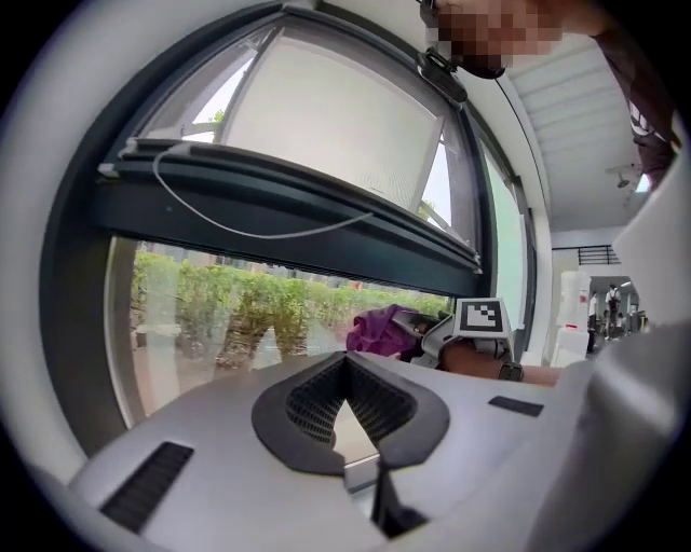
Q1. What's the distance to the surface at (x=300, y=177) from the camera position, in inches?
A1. About 7 in.

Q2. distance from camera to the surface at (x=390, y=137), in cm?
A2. About 51 cm.

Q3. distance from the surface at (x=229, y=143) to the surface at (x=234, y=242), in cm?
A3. About 46 cm.

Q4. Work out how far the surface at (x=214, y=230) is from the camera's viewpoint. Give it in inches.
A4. About 6 in.

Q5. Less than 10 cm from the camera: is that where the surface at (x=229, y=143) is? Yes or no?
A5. No.

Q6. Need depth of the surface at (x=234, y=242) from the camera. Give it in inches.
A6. About 6 in.

